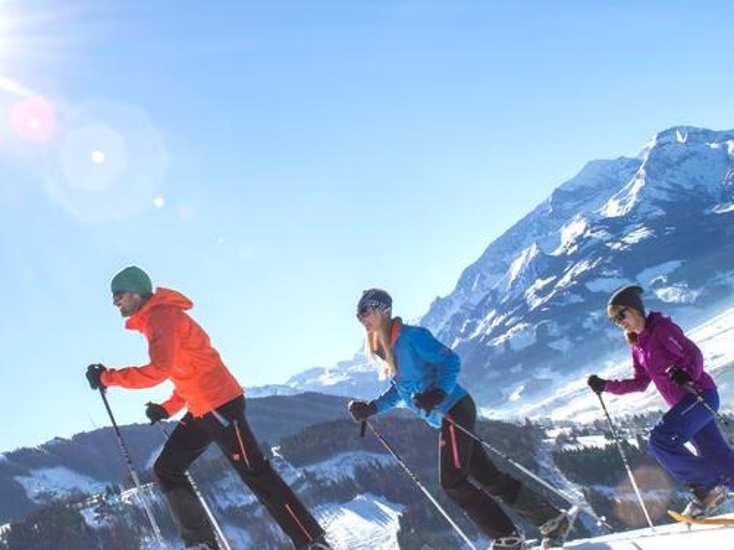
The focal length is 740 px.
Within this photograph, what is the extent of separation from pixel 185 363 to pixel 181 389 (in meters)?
0.35

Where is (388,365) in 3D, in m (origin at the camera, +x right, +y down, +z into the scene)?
(0.24, 1.06, 8.56)

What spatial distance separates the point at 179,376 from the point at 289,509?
2034 millimetres

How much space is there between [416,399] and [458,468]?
35.7 inches

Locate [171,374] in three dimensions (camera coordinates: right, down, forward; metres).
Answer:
(-2.26, 1.15, 8.33)

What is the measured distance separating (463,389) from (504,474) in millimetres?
1043

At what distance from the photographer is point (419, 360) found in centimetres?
836

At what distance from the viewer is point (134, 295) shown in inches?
336

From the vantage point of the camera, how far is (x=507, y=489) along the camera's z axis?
8239mm

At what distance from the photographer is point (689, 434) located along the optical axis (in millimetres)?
8212

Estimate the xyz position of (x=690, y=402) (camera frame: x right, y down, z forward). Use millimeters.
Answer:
(3446, 1378, 8146)

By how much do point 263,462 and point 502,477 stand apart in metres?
2.81

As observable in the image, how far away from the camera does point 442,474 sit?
27.5ft

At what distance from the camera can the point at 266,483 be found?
8648mm

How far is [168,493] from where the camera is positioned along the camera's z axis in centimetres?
877

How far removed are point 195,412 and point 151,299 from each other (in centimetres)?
143

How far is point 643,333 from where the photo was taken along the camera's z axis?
27.7 feet

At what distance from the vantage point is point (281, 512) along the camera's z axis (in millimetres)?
8559
